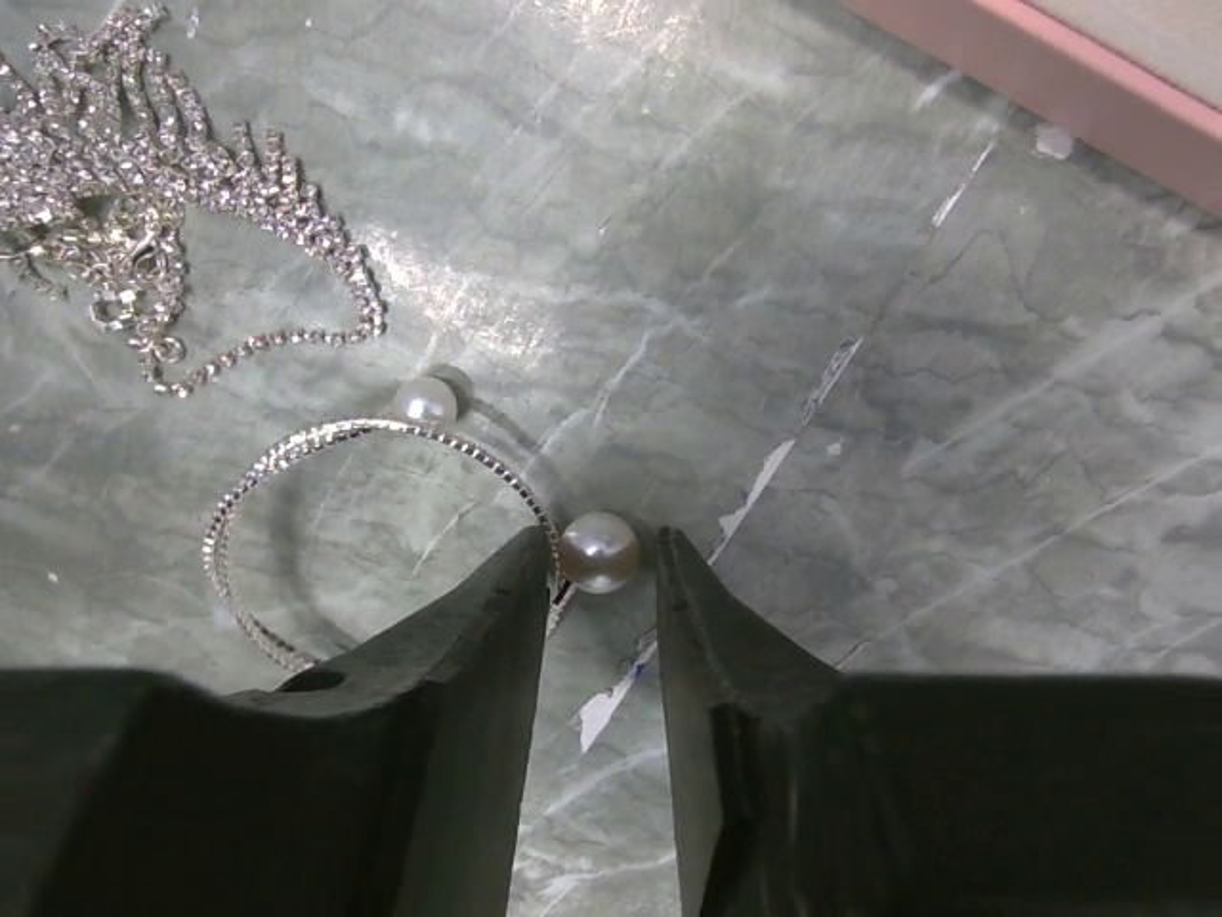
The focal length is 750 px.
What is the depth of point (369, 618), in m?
0.164
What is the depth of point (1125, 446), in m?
0.136
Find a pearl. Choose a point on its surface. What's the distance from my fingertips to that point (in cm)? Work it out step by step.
Where the fingertips would meet: at (598, 547), depth ≈ 14.9 cm
Pearl: at (600, 549), depth ≈ 14.5 cm
Forward = object depth - fingertip depth = 14.5 - 14.9 = -0.4 cm
Right of the fingertips ≈ 0.0 cm
Down from the fingertips ≈ 0.0 cm
Distance = √(forward² + right² + down²) = √((-0.4)² + 0.0² + 0.0²) = 0.4 cm
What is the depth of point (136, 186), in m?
0.134
